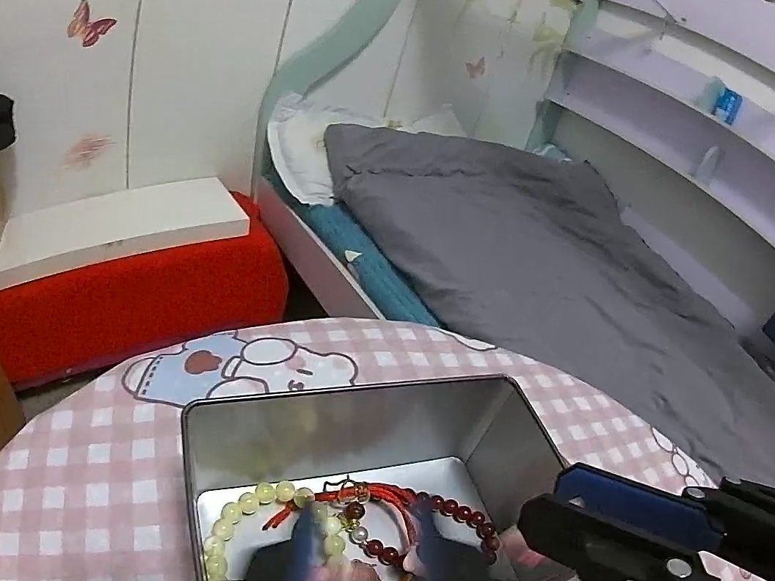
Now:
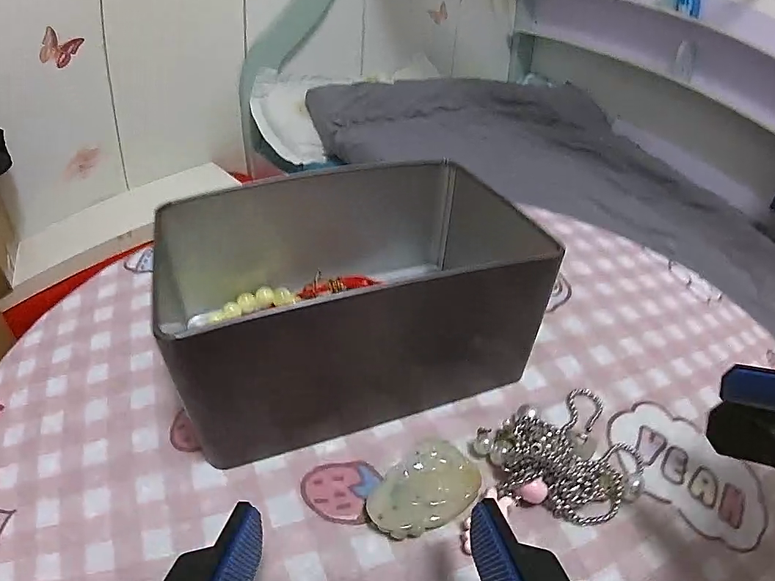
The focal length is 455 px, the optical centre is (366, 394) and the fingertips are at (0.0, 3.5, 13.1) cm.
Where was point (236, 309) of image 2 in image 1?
[253, 498]
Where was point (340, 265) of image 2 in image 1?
[363, 448]
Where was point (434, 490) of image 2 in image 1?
out of view
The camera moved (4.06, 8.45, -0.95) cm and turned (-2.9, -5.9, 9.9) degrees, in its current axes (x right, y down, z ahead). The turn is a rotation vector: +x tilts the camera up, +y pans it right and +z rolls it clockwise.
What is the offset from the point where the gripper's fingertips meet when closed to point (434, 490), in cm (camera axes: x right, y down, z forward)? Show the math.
In image 1: out of view, so can't triangulate
Depth by eye: about 15.7 cm
Right of the camera = (x - centre x) * depth / focal length = (434 - 366) * 15.7 / 455 = 2.3 cm
Down from the camera = (y - centre y) * depth / focal length = (490 - 394) * 15.7 / 455 = 3.3 cm
From the fingertips = (right, down, depth) - fingertips = (2.3, 3.3, 15.7) - (0.0, 3.5, 13.1) = (2.3, -0.2, 2.6) cm
Between the fingers? no
